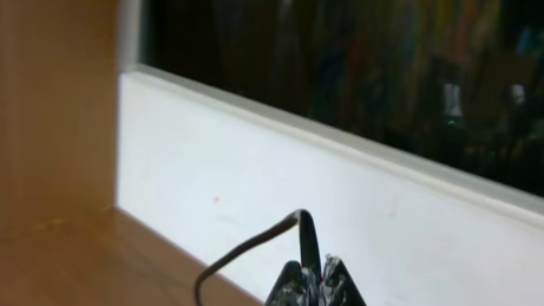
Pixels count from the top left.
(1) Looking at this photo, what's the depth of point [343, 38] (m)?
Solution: 0.637 m
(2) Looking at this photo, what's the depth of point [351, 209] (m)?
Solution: 0.619 m
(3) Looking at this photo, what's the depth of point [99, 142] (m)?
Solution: 0.980 m
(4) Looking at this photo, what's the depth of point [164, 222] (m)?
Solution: 0.944 m
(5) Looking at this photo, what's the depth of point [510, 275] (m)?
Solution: 0.482 m
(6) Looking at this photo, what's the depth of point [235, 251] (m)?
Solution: 0.803 m
